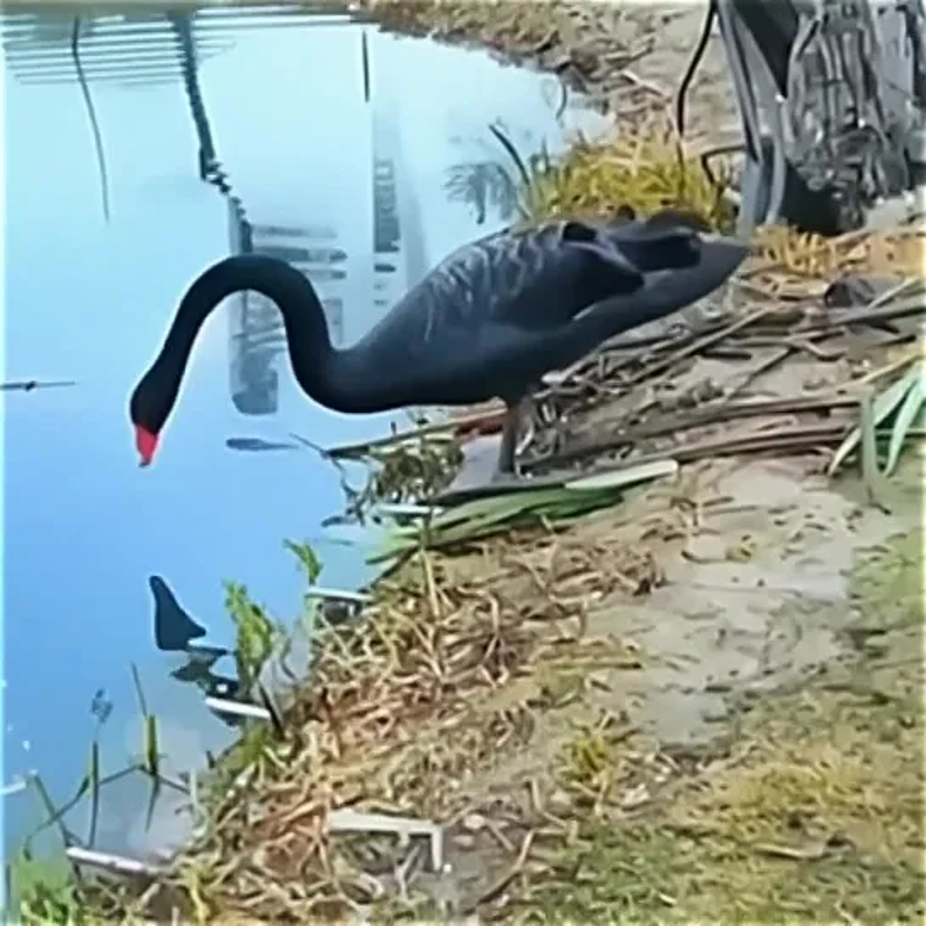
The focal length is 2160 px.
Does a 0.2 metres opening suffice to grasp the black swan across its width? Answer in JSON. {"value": false}
